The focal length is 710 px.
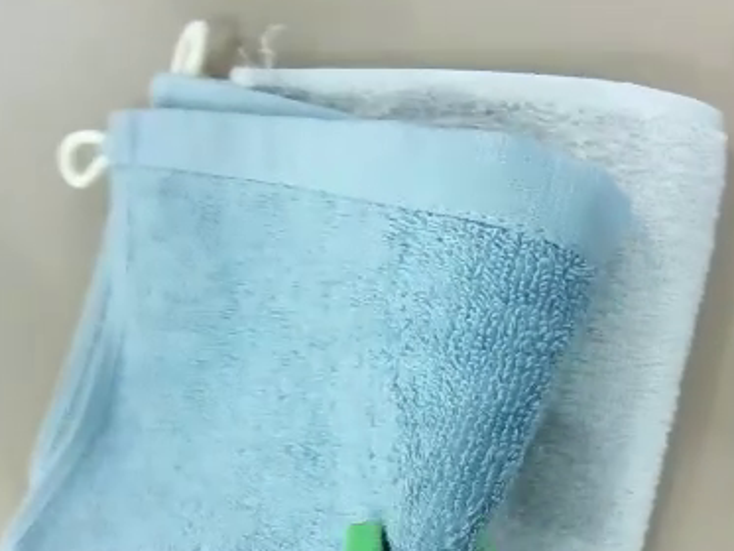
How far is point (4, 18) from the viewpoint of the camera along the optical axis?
0.308 m

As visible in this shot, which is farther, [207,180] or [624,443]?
[207,180]

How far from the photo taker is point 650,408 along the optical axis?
165 millimetres

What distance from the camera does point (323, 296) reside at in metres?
0.169

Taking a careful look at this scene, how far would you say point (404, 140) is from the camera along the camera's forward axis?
0.516 ft

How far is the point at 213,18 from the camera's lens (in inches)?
9.84

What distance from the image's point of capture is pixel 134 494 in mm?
209

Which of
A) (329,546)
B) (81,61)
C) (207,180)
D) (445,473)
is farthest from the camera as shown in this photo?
(81,61)

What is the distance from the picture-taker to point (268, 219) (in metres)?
0.183

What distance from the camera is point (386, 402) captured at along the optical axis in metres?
0.147

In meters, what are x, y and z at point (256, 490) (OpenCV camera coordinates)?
(-0.030, 0.057, 0.184)

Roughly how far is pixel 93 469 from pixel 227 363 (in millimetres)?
72

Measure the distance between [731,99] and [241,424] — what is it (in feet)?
0.533

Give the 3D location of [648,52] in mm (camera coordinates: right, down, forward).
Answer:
(78, -65, 186)

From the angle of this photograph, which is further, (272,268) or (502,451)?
(272,268)

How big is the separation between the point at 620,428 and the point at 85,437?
167 mm

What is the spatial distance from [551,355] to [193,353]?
106 mm

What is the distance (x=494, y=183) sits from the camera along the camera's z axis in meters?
0.142

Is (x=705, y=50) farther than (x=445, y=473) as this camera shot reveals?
Yes

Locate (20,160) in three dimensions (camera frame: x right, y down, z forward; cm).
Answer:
(-15.8, -5.6, 29.9)

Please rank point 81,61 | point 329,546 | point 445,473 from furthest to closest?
point 81,61 > point 329,546 > point 445,473

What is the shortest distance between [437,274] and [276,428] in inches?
2.51

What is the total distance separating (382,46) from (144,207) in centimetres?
8.9
